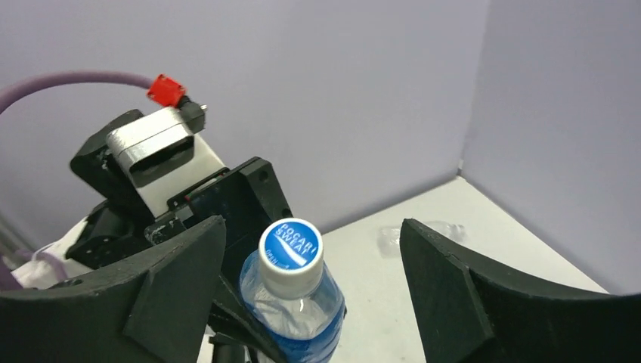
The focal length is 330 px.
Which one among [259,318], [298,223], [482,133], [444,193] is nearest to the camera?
[298,223]

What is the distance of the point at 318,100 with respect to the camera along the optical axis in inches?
26.47

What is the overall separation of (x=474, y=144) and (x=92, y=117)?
88.7 cm

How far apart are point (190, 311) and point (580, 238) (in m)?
0.867

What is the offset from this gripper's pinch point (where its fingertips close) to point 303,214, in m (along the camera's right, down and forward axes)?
(-0.034, 0.067, 0.689)

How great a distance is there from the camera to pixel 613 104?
564 mm

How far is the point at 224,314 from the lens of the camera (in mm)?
217

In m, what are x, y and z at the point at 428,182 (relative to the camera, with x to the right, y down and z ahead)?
(0.328, 0.005, 0.976)

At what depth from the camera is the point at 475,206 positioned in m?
0.908

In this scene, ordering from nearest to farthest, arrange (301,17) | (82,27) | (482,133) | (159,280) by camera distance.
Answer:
(159,280) → (82,27) → (301,17) → (482,133)

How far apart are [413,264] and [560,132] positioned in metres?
0.725

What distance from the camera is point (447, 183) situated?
39.18 inches

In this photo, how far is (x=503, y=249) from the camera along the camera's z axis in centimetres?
79.6

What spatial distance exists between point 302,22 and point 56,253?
19.25 inches

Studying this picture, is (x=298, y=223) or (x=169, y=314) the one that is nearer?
(x=169, y=314)

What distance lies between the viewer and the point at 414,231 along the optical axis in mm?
127

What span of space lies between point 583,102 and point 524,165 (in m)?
0.205

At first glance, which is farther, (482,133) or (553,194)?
(482,133)

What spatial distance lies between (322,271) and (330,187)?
659 millimetres

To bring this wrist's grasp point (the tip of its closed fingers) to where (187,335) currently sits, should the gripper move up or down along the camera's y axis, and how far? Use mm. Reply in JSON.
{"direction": "down", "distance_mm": 32}

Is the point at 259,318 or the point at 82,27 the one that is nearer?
the point at 259,318

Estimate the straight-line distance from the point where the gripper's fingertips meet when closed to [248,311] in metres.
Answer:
0.099

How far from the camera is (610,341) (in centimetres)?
4.7

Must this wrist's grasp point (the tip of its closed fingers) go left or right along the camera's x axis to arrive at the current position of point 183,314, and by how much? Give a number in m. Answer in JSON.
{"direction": "left", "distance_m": 0.039}

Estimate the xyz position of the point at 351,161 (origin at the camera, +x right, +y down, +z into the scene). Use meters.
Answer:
(0.080, -0.048, 0.804)

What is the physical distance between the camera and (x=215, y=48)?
54.0 centimetres

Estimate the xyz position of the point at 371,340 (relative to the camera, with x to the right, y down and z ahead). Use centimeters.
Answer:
(10.9, 32.6, 66.8)
